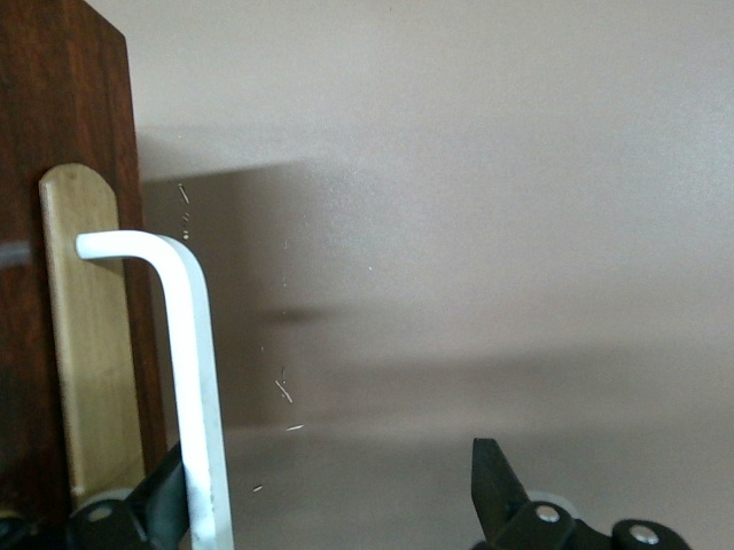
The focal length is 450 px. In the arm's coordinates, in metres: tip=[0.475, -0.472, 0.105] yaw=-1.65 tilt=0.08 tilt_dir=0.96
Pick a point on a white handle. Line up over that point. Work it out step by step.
White handle: at (177, 266)
Spot straight below the gripper: (367, 370)
Gap right in the image ~ -0.041 m
Gap up in the image ~ 0.069 m
Image right, in the arm's axes = (cos(yaw), sin(yaw)) = (cos(-1.65), sin(-1.65)) = (-0.079, -0.997)
Image up, in the arm's axes = (-sin(yaw), cos(yaw)) = (0.997, -0.079)
Move = gap right * image right + gap up * image up = -0.041 * (-0.079, -0.997) + 0.069 * (0.997, -0.079) = (0.072, 0.035) m
New position = tip + move = (0.475, -0.472) + (0.072, 0.035) = (0.547, -0.437) m
Distance to move = sqrt(0.072**2 + 0.035**2) = 0.080 m
Lined up to begin with (within 0.02 m)? 0.080 >= 0.02, so no
